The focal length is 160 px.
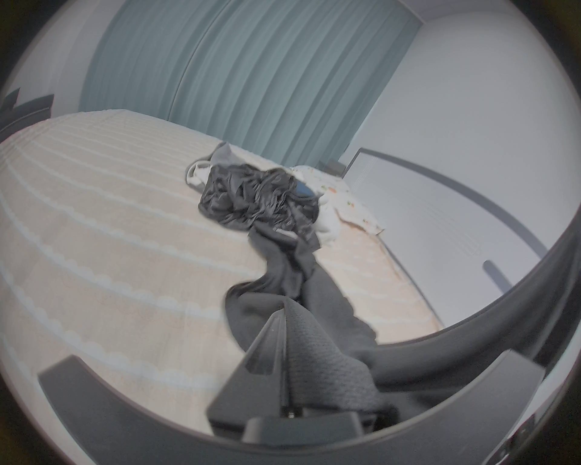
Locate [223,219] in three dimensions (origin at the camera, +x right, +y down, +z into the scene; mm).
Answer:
(-128, -25, 291)

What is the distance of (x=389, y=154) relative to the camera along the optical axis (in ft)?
2.823

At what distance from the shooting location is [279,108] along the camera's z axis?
1162 mm

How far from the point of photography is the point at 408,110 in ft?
2.503

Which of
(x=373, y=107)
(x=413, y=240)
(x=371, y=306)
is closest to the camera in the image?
(x=371, y=306)

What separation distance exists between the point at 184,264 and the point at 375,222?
849mm

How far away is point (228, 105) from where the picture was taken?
42.89 inches

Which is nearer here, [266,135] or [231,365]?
[231,365]

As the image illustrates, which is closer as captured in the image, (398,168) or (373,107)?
(398,168)

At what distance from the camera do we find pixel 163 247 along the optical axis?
0.189 meters

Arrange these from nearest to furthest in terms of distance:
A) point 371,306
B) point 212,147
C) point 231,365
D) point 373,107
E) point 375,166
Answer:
point 231,365 < point 371,306 < point 212,147 < point 375,166 < point 373,107

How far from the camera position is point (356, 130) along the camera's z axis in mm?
1335

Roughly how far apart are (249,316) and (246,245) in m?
0.148

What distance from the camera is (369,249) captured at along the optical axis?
61.3 cm

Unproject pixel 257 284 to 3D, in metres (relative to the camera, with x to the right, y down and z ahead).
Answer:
(-0.041, 0.068, 0.198)

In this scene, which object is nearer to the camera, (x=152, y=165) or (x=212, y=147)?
(x=152, y=165)

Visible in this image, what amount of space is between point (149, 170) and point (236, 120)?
122.1cm

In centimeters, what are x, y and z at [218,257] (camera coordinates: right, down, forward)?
(-11.2, 3.9, 23.3)

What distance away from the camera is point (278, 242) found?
0.291 metres

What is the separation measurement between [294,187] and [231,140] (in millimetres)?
1247

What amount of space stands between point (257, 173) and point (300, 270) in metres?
0.259

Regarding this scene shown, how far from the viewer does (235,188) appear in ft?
0.884

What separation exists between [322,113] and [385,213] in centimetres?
114.4
